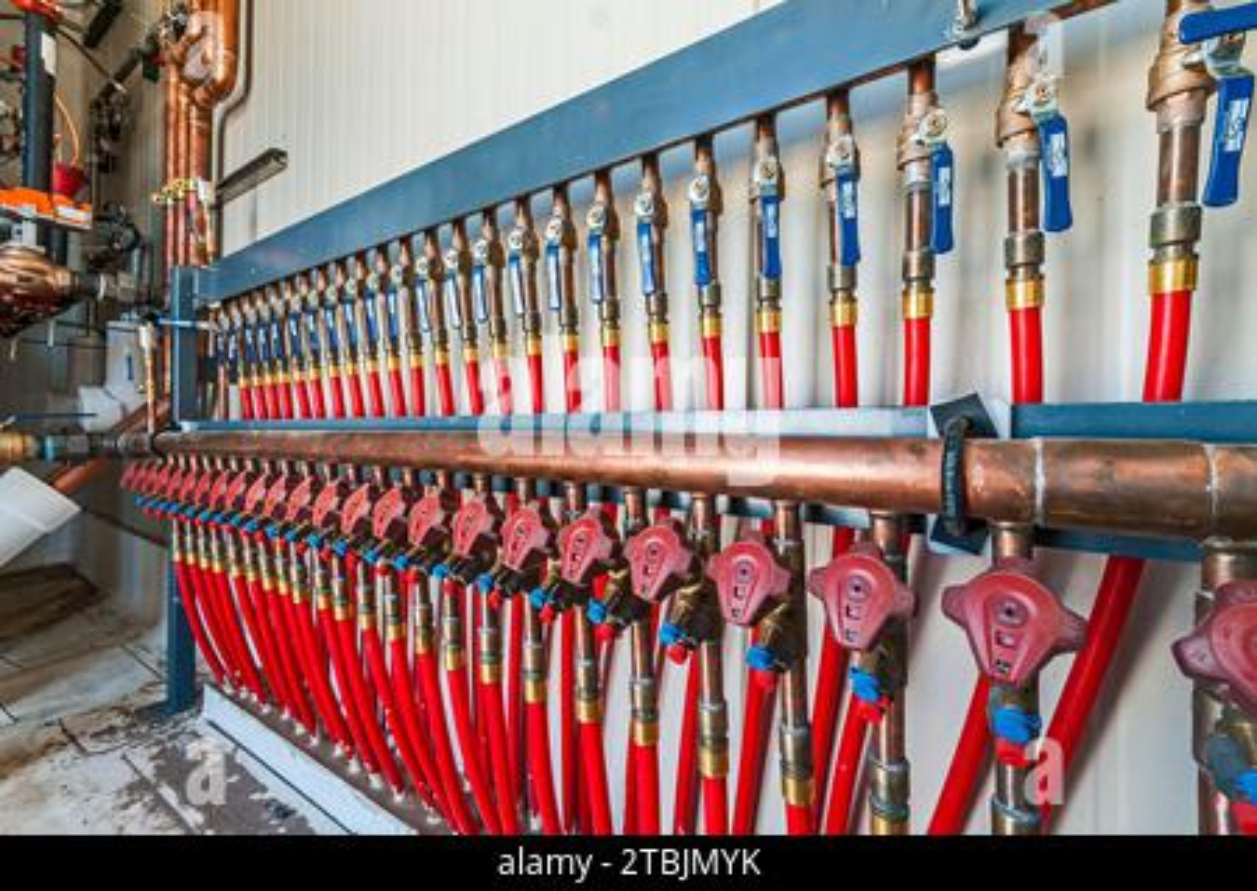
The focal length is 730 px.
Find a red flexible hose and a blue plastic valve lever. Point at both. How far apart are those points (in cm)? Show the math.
Red flexible hose: at (1121, 571), depth ≈ 47.2 cm
Blue plastic valve lever: at (1051, 152), depth ≈ 45.3 cm
Difference in the image plane ≈ 27.0 cm
Depth difference = 47.2 − 45.3 = 1.9 cm
Total distance = √(difference in the image plane² + depth difference²) = √(27.0² + 1.9²) = 27.1 cm
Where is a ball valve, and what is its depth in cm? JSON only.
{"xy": [1012, 624], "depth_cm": 41.5}
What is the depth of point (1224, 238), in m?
0.48
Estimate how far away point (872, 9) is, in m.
0.50
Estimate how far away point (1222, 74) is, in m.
0.40
